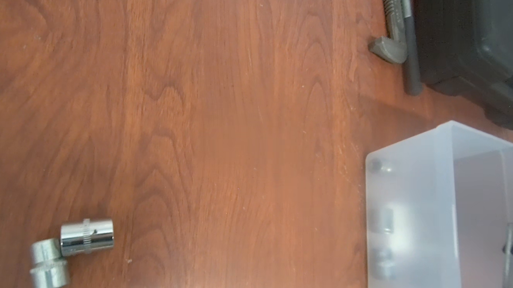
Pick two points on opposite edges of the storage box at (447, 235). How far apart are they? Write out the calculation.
True size ≈ 12.2 cm
Edges: (367, 245), (506, 229)
Apparent size = √((506 - 367)² + (245 - 229)²) = 140 px
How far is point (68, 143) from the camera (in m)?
0.150
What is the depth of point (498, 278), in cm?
22.7
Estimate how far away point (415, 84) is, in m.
0.284
